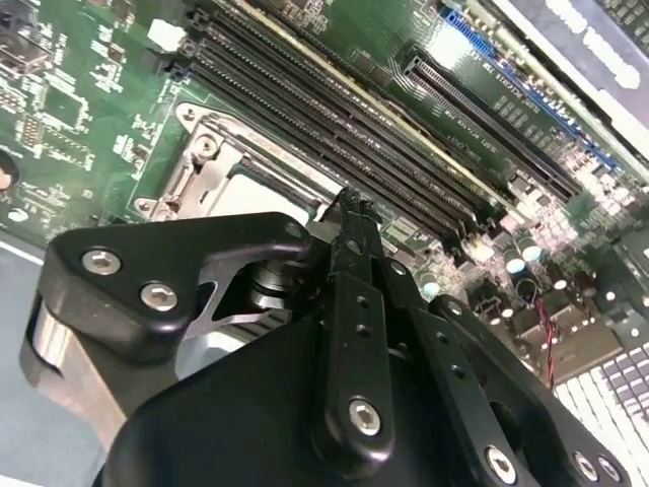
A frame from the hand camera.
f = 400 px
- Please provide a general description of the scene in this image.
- The image shows a close view from above of a green computer circuit board fitted with slots, a metal-framed socket and many small electronic components. A black mechanical gripper with several jointed fingers and silver screws extends over the board from the bottom of the view. Part of a plain grey surface is visible at the left.
- What's the camera depth reading for the point seen at (253,189)? No need to be exact.
- 17 cm.
- Can you see whether point (80,120) or point (80,290) is farther from the camera?
- Point (80,120).
- From the camera's point of view, is point (531,366) more than 40 cm away?
- No.
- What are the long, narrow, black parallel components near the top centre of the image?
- Memory module slots
- Depth-wise, point (147,258) or point (459,99): which comes first?
- Point (147,258).
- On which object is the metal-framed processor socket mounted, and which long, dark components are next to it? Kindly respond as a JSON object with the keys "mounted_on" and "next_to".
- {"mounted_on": "green circuit board", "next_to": "black memory slots"}
